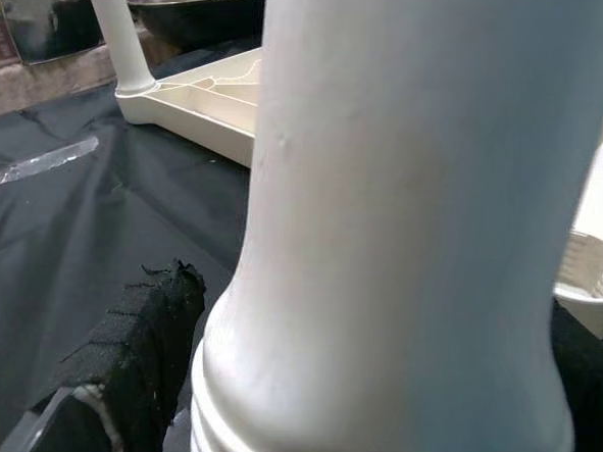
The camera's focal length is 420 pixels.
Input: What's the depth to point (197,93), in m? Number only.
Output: 0.504
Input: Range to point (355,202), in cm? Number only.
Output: 5.0
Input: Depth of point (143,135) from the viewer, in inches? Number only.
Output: 19.3
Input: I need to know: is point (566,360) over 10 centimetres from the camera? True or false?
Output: False
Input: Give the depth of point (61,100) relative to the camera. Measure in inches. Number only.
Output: 24.9
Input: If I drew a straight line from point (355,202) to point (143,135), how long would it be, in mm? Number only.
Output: 490
